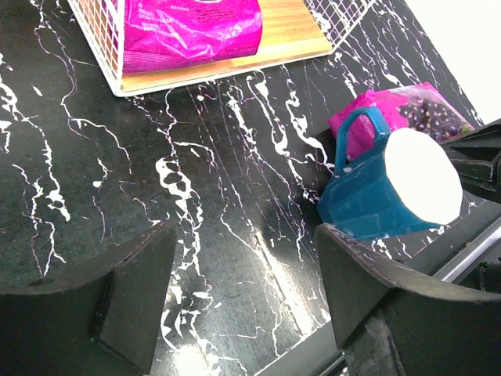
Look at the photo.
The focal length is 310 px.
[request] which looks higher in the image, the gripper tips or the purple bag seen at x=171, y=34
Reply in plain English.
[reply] In the image, the purple bag seen at x=171, y=34 appears higher than the gripper tips.
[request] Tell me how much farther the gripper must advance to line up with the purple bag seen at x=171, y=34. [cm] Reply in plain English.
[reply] Looking down the gripper's axis, the fingertips are behind the purple bag seen at x=171, y=34 by 18.4 cm.
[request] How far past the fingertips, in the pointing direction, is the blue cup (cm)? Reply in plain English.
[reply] The fingertips would come level with the blue cup after a forward move of 7.7 cm.
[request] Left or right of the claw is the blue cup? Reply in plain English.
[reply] Measured against the claw, the blue cup lies right.
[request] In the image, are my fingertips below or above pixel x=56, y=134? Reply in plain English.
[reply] In the image, the fingertips are below pixel x=56, y=134.
